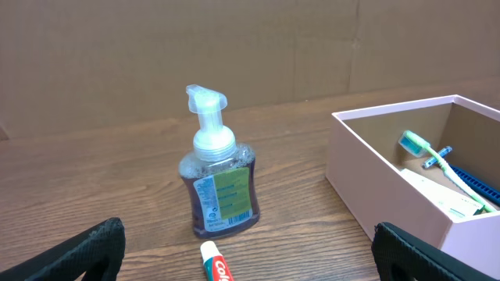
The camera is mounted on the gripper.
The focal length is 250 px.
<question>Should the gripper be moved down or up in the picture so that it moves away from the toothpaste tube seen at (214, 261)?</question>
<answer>up</answer>
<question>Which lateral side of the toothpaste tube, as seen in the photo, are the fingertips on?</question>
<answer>right</answer>
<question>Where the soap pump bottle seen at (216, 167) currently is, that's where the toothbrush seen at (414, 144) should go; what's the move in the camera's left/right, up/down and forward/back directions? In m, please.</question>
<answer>left 0.26 m / down 0.02 m / back 0.10 m</answer>
